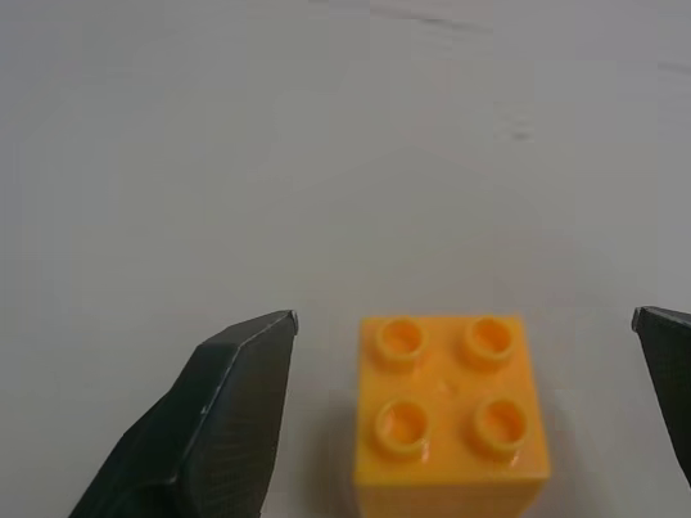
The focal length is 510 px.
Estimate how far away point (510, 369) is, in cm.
9.4
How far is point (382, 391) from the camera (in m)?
0.091
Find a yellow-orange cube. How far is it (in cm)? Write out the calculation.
Pixel: (452, 447)
Endpoints: (358, 425), (541, 423)
Apparent span = √((541 − 358)² + (425 − 423)²) = 183 px
Actual span ≈ 3.2 cm
Depth = focal length × actual span / apparent span = 510 × 3.2 / 183 = 8.9 cm
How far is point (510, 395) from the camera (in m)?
0.091
